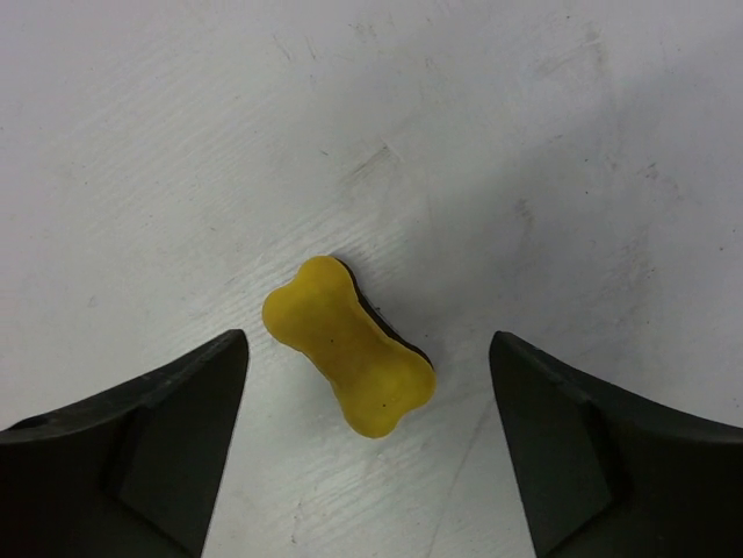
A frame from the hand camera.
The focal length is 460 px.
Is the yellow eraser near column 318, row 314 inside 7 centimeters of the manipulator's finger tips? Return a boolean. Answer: true
